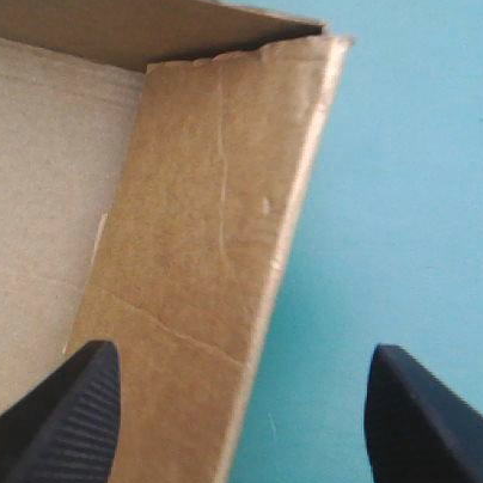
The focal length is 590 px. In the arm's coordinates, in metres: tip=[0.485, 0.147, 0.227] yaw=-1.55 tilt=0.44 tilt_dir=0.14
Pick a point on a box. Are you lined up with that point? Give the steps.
Box: pixel (85, 144)
Going straight down, the gripper lands at: (248, 361)
Gap right in the image: about -0.075 m
Gap up in the image: about 0.078 m
Image right, in the arm's axes = (cos(yaw), sin(yaw)) = (cos(-1.55), sin(-1.55)) = (0.021, -1.000)
Image up, in the arm's axes = (-sin(yaw), cos(yaw)) = (1.000, 0.021)
Move = gap right * image right + gap up * image up = -0.075 * (0.021, -1.000) + 0.078 * (1.000, 0.021) = (0.076, 0.077) m
New position = tip + move = (0.485, 0.147) + (0.076, 0.077) = (0.561, 0.224) m
Distance to move = sqrt(0.076^2 + 0.077^2) = 0.108 m
Lined up (within 0.02 m)? 0.108 >= 0.02, so no
